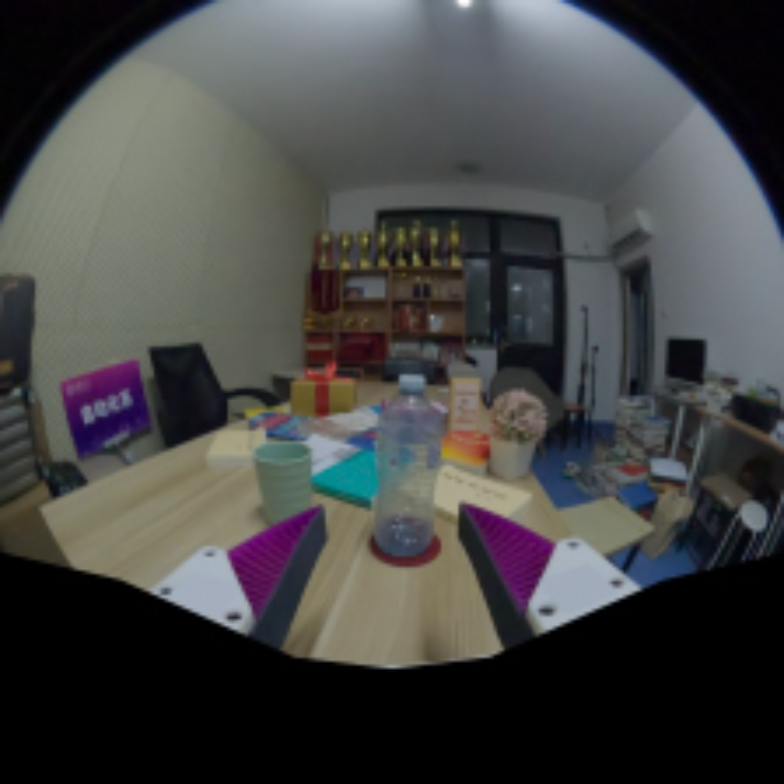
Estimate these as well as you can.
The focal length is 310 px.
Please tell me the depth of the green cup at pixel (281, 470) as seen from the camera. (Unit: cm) 34.8 cm.
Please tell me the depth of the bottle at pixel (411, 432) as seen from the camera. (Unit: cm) 29.0 cm.
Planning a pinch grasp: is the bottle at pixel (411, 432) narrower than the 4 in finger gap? Yes.
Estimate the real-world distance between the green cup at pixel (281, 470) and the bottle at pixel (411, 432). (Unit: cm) 17.5 cm.
